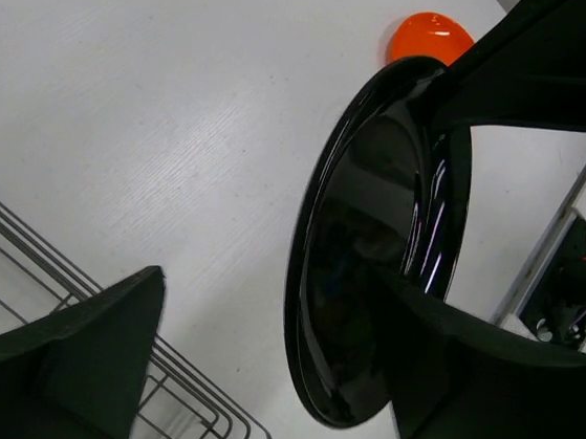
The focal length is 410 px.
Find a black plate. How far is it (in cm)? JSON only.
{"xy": [386, 198], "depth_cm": 18.1}
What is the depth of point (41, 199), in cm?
36.5
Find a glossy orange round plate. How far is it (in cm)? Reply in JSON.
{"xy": [430, 35], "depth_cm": 54.2}
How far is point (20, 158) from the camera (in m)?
0.363
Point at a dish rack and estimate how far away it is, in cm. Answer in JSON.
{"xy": [1, 271], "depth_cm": 34.7}
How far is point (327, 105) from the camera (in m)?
0.479
